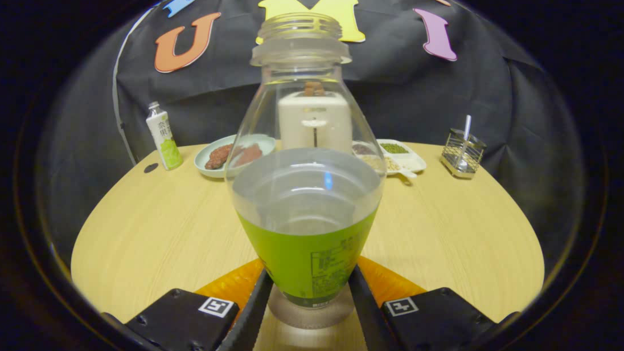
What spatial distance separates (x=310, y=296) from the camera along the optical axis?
9.7 cm

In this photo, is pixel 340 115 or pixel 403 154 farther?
pixel 403 154

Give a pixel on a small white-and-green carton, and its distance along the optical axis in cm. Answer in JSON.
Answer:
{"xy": [163, 136], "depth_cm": 33.1}

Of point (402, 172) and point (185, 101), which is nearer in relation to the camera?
point (402, 172)

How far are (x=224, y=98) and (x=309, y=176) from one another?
22.89 inches

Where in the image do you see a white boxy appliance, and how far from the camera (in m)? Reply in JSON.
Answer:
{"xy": [314, 119], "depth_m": 0.060}

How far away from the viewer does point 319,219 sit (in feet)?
0.20

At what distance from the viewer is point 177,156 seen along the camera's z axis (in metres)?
0.40

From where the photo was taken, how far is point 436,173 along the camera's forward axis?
14.01 inches

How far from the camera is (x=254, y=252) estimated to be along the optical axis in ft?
0.65

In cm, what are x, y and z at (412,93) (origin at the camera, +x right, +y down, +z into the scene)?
(32.4, -31.1, 47.4)

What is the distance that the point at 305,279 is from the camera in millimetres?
82

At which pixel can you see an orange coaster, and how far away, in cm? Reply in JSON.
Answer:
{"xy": [228, 284], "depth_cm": 8.5}

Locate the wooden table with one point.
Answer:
[159,233]

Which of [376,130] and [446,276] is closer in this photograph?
[446,276]

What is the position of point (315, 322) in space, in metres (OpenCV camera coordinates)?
(0.003, 0.156, 0.115)

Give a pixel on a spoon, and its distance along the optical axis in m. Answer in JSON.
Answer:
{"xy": [462, 154], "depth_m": 0.300}

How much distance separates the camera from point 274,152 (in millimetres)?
62

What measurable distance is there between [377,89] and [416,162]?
29.3 centimetres

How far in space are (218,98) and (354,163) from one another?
1.958 ft

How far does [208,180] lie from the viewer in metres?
0.34

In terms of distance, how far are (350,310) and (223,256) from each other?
16.3cm
